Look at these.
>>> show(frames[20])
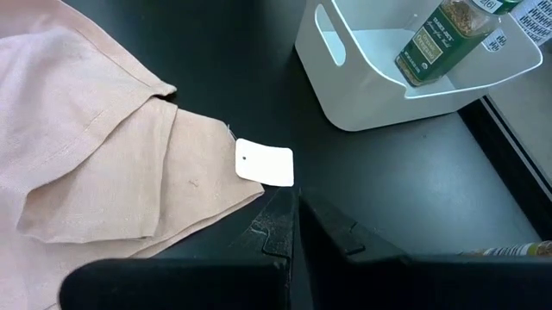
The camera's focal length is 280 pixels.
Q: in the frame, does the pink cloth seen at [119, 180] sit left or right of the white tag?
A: Left
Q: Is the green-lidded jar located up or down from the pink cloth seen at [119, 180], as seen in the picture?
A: Up
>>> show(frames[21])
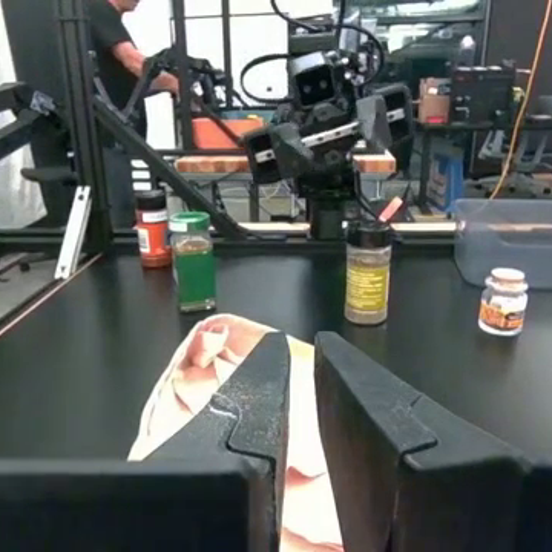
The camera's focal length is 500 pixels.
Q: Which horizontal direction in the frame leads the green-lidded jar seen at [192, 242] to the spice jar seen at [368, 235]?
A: Right
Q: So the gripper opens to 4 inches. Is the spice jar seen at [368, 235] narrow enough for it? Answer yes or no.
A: Yes
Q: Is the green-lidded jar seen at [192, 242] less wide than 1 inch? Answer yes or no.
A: No
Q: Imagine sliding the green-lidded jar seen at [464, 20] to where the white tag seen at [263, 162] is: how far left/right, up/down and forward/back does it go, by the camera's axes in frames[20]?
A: Left by 6.8 inches; down by 4.8 inches; back by 0.6 inches
